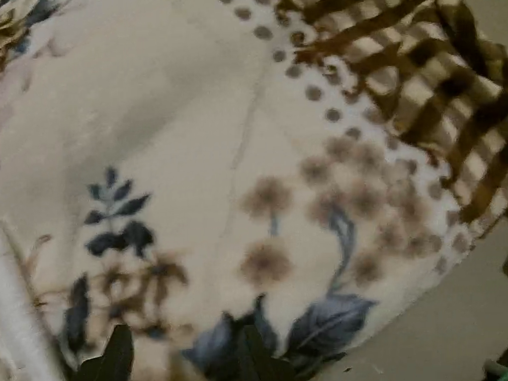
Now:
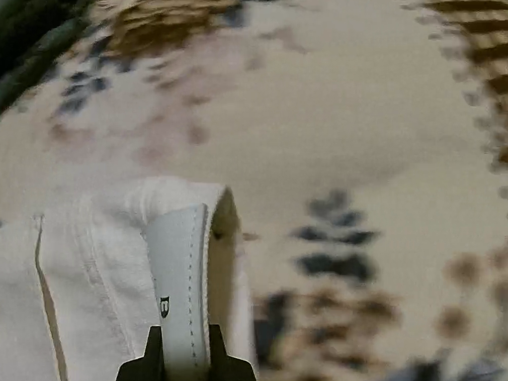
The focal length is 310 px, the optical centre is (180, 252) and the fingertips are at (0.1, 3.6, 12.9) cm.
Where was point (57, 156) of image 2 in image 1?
out of view
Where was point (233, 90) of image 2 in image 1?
[12, 116]
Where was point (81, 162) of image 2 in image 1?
out of view
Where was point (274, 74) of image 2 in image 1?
[43, 86]
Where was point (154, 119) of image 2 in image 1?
out of view
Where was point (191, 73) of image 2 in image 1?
out of view
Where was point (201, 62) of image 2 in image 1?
out of view
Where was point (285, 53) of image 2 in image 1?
[53, 61]
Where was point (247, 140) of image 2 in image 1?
[23, 156]
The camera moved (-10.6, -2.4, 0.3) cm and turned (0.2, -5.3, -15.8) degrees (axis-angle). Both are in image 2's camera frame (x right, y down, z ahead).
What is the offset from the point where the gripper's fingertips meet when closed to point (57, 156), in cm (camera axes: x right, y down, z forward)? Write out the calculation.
Match in image 1: out of view, so can't triangulate
Depth by eye ~ 29.3 cm
Right of the camera ~ -12.8 cm
Down from the camera ~ -10.0 cm
From the fingertips = (right, down, depth) - fingertips = (-12.8, -10.0, 29.3) - (0.1, 3.6, 12.9) = (-12.9, -13.6, 16.4) cm
Would the fingertips close on that exact spot? no
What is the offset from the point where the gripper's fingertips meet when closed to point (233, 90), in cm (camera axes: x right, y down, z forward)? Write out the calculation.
Match in image 1: (12, 116)
Lens distortion: too large to triangulate
Depth by eye ~ 21.9 cm
Right of the camera ~ 4.2 cm
Down from the camera ~ -12.8 cm
From the fingertips = (right, down, depth) - fingertips = (4.2, -12.8, 21.9) - (0.1, 3.6, 12.9) = (4.1, -16.4, 9.0) cm
Would the fingertips close on that exact spot? no
